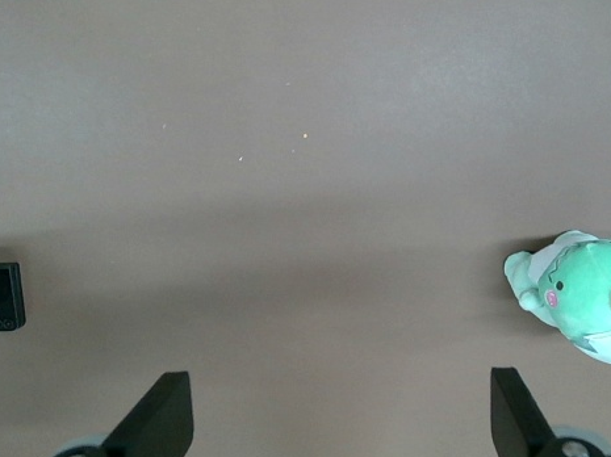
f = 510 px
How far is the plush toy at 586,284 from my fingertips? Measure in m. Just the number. 0.339
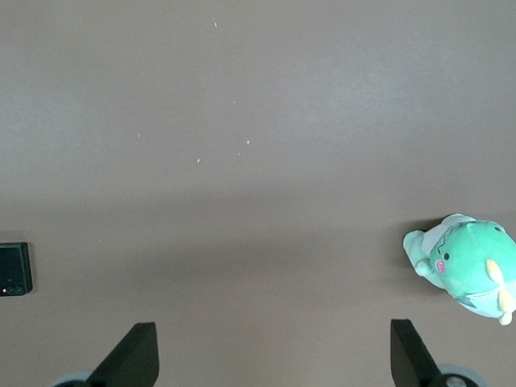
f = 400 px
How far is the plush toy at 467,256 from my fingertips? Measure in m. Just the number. 0.344
